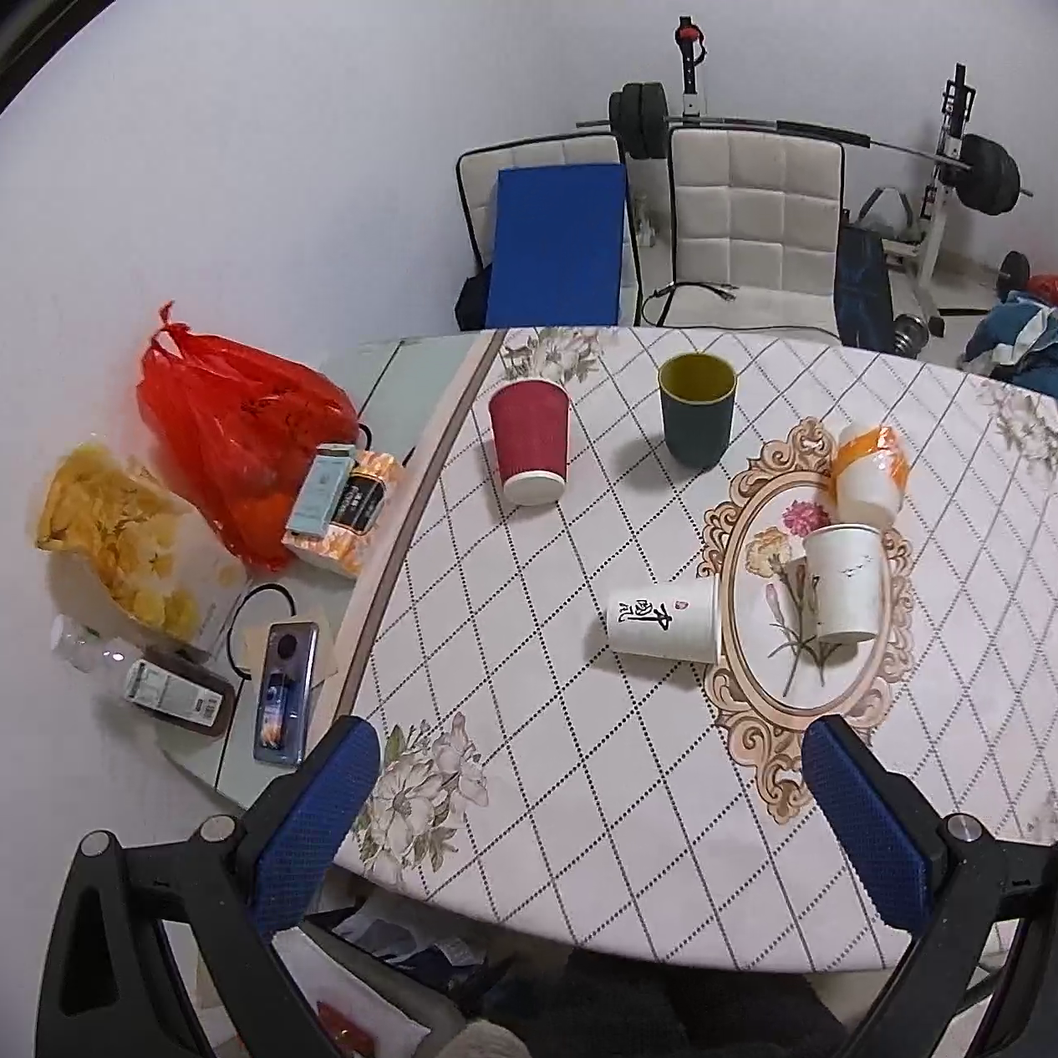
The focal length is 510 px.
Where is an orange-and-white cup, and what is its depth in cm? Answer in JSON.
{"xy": [871, 469], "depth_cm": 40.6}
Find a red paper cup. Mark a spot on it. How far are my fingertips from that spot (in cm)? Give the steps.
Where the fingertips would meet: pixel (587, 701), depth ≈ 13.1 cm
Red paper cup: pixel (527, 413), depth ≈ 48.3 cm
Forward = object depth - fingertip depth = 48.3 - 13.1 = 35.2 cm
Right of the fingertips ≈ -5.9 cm
Down from the fingertips ≈ -18.6 cm
Total distance = √(forward² + right² + down²) = √(35.2² + (-5.9)² + (-18.6)²) = 40.2 cm
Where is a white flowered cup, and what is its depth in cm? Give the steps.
Position in the image: (671, 620)
Opposite edges: (606, 620), (719, 620)
Apparent size = 719 - 606 = 113 px
Physical size ≈ 8.8 cm
Distance from the camera = focal length × physical size / apparent size = 510 × 8.8 / 113 = 39.7 cm
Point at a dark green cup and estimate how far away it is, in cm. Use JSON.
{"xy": [694, 383], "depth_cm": 46.1}
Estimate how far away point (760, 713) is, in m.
0.40
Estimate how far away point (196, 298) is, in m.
0.45
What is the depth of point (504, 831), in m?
0.39
